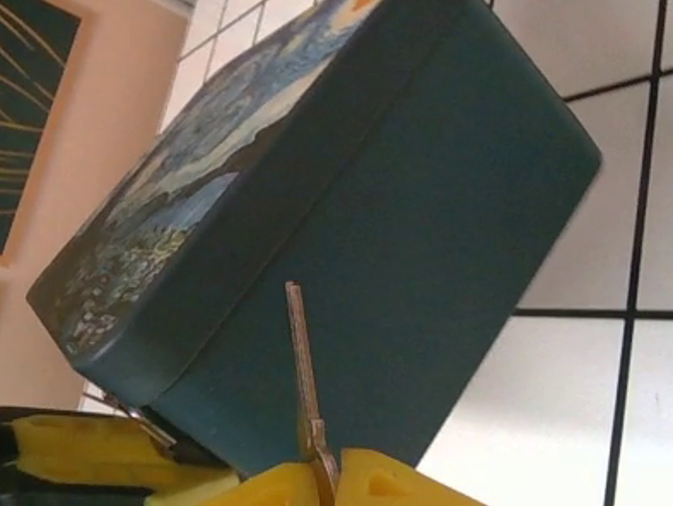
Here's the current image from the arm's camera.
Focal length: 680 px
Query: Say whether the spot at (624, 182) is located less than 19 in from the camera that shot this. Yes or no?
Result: Yes
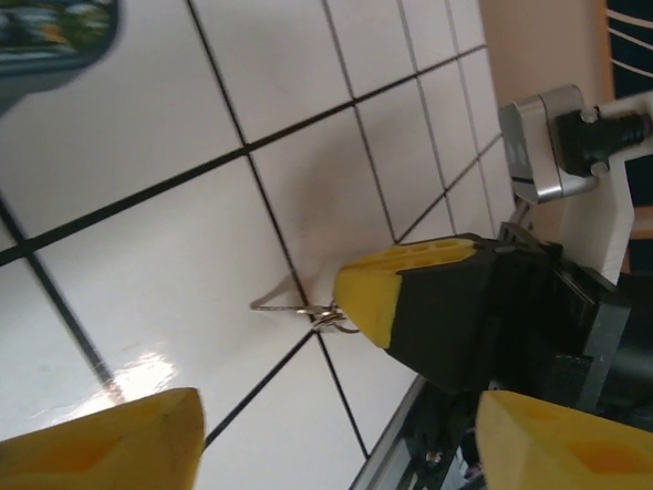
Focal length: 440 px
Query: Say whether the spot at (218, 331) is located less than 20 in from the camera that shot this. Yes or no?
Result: Yes
